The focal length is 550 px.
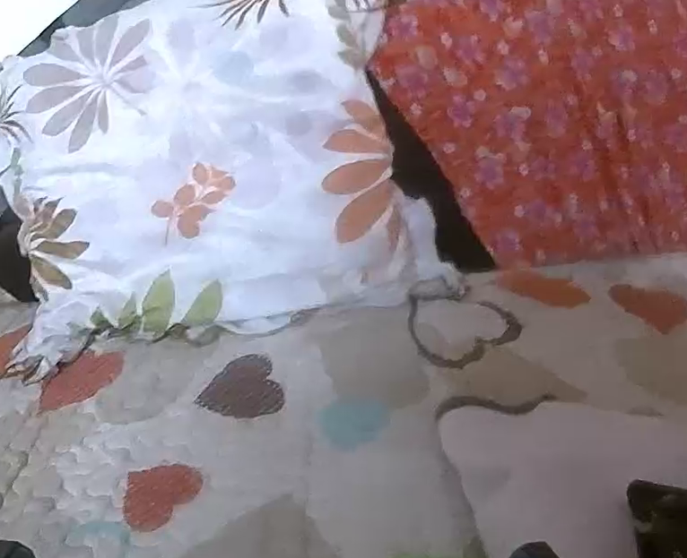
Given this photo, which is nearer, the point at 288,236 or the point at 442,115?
the point at 288,236

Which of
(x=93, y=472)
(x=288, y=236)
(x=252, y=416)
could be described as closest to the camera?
(x=93, y=472)

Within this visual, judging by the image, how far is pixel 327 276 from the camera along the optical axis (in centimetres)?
50.9

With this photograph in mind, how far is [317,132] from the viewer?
0.493 m

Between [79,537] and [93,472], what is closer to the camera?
[79,537]

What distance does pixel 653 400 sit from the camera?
36.1 centimetres

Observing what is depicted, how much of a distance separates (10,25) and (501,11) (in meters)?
0.640

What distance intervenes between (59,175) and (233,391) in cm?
31.0

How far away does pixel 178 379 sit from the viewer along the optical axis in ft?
1.437

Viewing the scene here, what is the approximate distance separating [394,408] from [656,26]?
0.518 meters

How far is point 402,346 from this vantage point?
0.451 metres

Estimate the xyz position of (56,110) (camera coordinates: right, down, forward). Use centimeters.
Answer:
(-29.7, -19.5, 51.9)

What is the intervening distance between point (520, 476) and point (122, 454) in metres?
0.272

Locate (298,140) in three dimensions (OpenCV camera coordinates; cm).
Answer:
(-3.8, -12.7, 49.1)

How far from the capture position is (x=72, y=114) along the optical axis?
1.691 ft

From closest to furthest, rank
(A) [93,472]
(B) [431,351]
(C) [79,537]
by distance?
(C) [79,537]
(A) [93,472]
(B) [431,351]

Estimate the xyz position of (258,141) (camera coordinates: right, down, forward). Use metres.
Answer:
(-0.074, -0.126, 0.490)

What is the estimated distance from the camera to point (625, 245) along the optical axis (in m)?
0.611

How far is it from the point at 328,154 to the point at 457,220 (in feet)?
0.594

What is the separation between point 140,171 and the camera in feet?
1.656

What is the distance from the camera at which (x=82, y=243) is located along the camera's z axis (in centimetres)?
49.9

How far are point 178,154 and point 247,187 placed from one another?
7.7 centimetres
